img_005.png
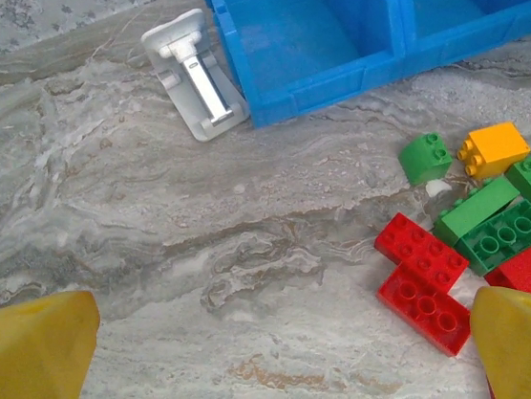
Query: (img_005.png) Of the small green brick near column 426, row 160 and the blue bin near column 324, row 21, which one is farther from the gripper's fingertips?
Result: the blue bin
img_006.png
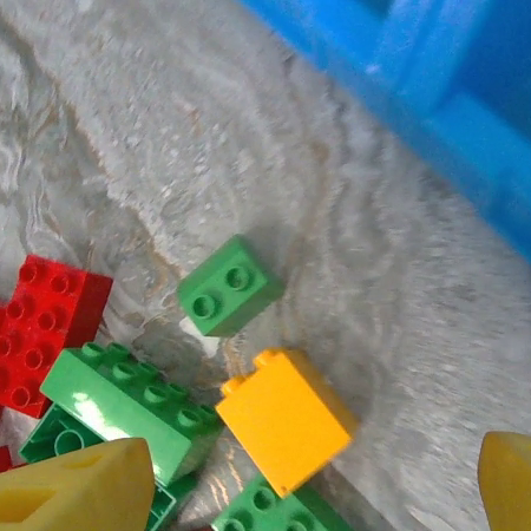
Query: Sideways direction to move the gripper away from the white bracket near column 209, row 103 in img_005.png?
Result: right
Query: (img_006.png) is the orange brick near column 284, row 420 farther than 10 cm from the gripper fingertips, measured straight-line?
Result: no
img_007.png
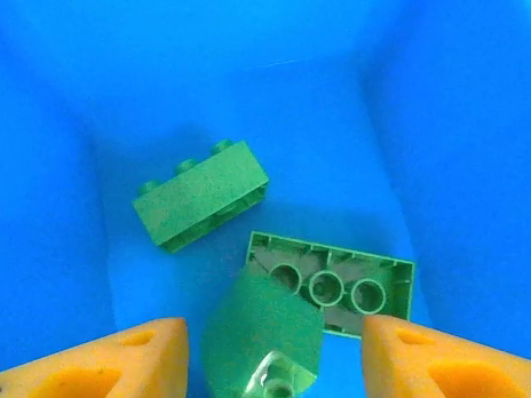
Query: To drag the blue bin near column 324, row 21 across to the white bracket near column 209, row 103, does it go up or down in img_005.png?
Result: down
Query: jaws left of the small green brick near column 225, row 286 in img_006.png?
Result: no
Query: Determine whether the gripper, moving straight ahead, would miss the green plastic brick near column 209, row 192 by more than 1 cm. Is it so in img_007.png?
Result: yes
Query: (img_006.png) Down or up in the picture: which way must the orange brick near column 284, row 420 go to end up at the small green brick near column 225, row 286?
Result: up
